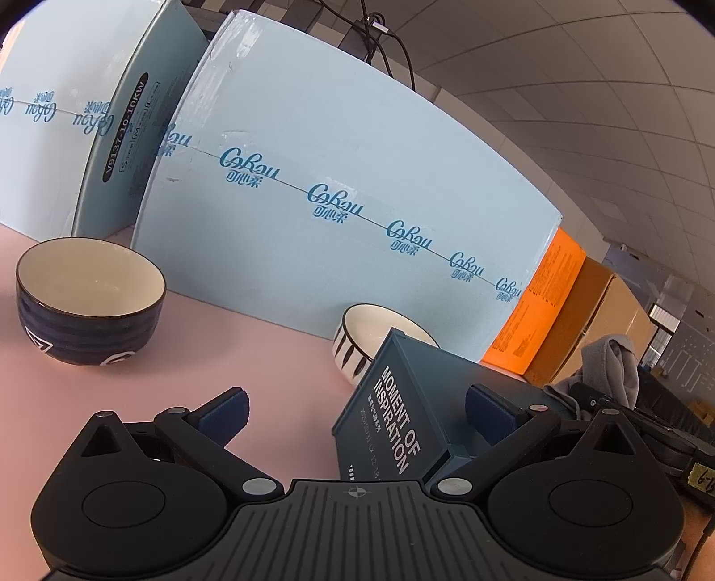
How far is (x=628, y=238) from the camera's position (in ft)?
13.68

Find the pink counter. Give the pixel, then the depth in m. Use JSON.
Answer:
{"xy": [250, 358], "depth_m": 0.282}

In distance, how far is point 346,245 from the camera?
0.34 metres

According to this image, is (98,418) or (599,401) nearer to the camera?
(98,418)

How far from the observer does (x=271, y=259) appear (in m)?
0.32

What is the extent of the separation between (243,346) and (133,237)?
0.518ft

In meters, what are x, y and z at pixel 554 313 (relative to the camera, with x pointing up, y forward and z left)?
(-0.011, 0.597, -0.402)

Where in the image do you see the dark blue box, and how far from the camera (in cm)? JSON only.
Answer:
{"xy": [402, 402], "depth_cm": 16.8}

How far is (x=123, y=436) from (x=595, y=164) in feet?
14.64

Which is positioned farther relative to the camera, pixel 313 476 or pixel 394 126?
pixel 394 126

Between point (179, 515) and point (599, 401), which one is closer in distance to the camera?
point (179, 515)

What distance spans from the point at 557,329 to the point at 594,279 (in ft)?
0.42

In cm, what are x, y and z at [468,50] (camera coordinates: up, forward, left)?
(246.7, 234.6, -106.5)

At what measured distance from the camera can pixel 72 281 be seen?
0.632ft

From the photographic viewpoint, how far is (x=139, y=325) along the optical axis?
17.3 centimetres

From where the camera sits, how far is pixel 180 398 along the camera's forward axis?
0.20m

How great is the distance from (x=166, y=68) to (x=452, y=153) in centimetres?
33.8

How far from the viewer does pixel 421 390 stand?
0.515 feet

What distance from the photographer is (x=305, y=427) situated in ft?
0.78
